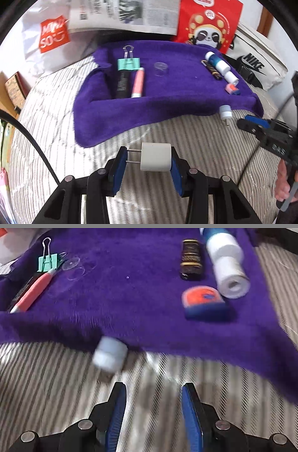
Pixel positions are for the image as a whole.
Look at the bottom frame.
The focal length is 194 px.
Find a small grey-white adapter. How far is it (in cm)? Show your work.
Pixel: (109, 356)
Edge pixels: (103, 371), (116, 340)
Size in pixels = sqrt((116 - 103)^2 + (371 - 340)^2) = 34 px
Actual size: about 2.5 cm
Distance = focal length * actual size / size in pixels = 194 * 2.5 / 34 = 14.3 cm
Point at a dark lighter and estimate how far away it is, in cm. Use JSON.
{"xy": [191, 259], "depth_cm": 20.0}
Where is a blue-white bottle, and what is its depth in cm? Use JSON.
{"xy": [222, 256], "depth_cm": 17.5}
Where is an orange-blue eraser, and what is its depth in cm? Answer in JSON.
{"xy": [205, 303], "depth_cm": 14.8}
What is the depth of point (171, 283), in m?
0.194
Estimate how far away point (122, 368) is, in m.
0.153
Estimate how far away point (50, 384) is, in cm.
15.4
